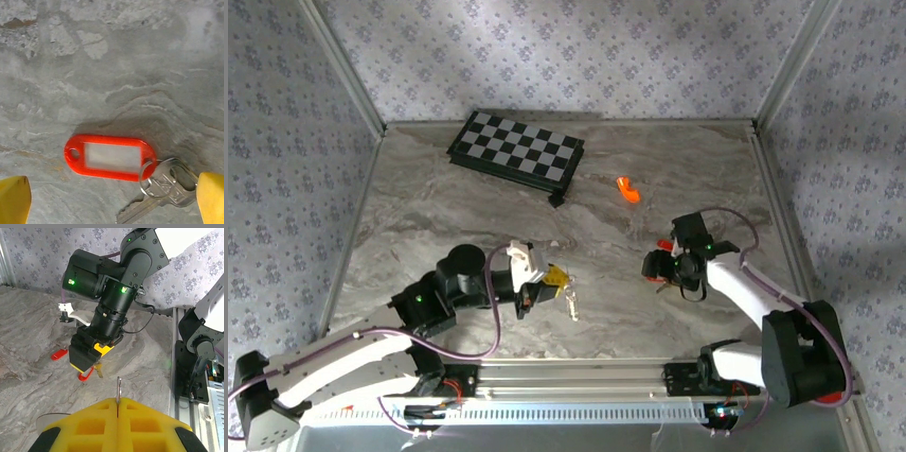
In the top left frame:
Tell me the horizontal and vertical moves to align the end effector with the silver metal key located at (157, 193). Tell me briefly.
Move 2.2 cm right and 1.9 cm down.
Side offset from my fingertips to the red-tagged key located at (109, 157)? Tell me briefly.
About 0.2 cm left, I think.
Does the TCP fall short of the red-tagged key located at (109, 157) after 1 cm along its heading? Return a boolean.
true
